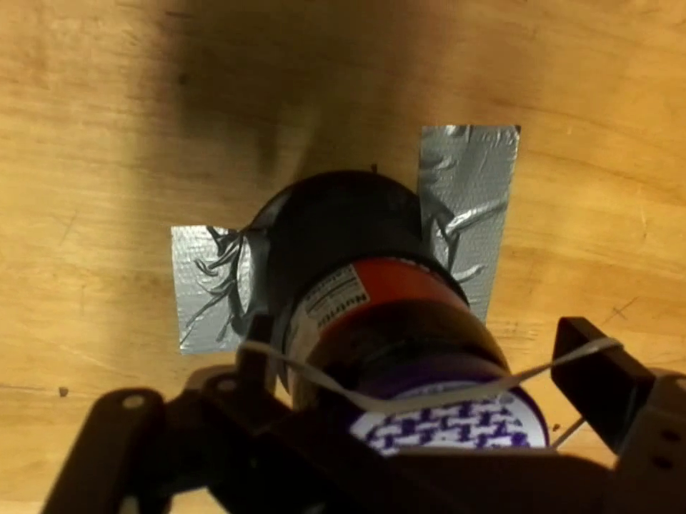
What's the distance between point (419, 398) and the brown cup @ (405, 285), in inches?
1.9 inches
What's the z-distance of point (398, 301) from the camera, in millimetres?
167 millimetres
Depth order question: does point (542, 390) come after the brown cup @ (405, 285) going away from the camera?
yes
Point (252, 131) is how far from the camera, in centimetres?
22.7 centimetres
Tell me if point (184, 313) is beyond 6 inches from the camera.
yes
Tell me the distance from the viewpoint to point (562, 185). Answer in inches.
10.4 inches
